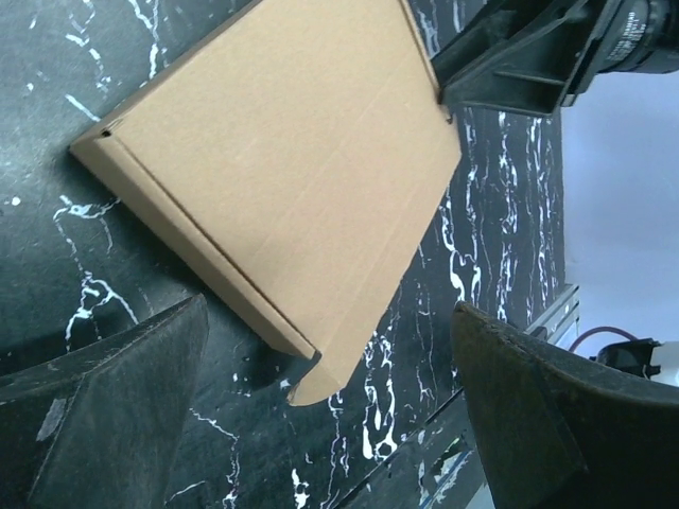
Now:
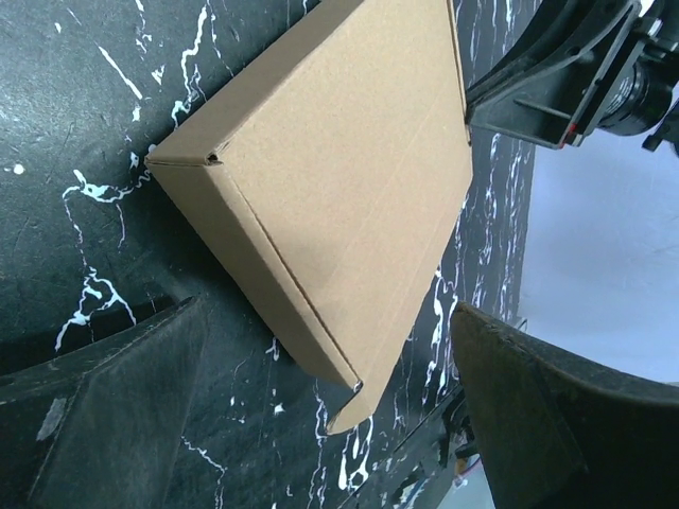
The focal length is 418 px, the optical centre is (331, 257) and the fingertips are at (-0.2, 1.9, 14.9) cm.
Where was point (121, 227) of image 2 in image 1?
[107, 236]
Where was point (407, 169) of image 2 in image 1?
[357, 144]
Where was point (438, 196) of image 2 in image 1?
[407, 172]
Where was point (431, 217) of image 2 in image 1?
[398, 193]
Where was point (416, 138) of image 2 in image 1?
[365, 115]
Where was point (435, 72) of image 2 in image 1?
[385, 51]
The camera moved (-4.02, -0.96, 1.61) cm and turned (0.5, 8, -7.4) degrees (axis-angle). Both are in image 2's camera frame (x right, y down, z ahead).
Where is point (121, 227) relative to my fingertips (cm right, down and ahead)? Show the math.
Match in image 1: (107, 236)
Lens distortion: small
With the camera's turn undone = (107, 236) rotated by (-0.5, -8, 7.4) degrees = (31, 203)
Shift in x = 31 - 121 = -90 px
Pixels from centre = 31 - 331 = -300 px
Depth = (focal length · move right - pixels from centre · move ahead) / shift = (418 · (-4.02) - (-300) · 1.61) / (-90) = (-1680.36 - (-483)) / (-90) = -1197.36 / (-90) = 13.3 cm
Right of the camera = (x - centre x) · depth / focal length = (121 - 331) · 13.3 / 418 = -6.7 cm
Down from the camera = (y - centre y) · depth / focal length = (227 - 257) · 13.3 / 418 = -1.0 cm
From the fingertips = (right, down, depth) - fingertips = (-6.7, -1.0, 13.3) - (-0.2, 1.9, 14.9) = (-6.5, -2.9, -1.6) cm
Between the fingers? no
